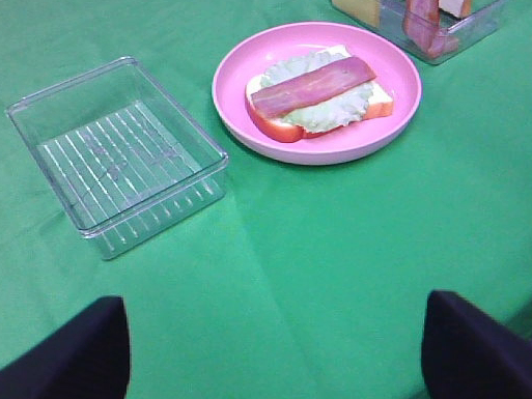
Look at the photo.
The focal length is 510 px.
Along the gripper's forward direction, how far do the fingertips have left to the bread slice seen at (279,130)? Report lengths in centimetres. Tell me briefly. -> Something like 39 centimeters.
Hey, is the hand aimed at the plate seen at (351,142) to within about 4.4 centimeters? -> no
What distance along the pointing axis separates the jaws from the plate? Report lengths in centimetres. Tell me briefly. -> 38 centimeters more.
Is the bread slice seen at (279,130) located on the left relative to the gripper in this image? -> no
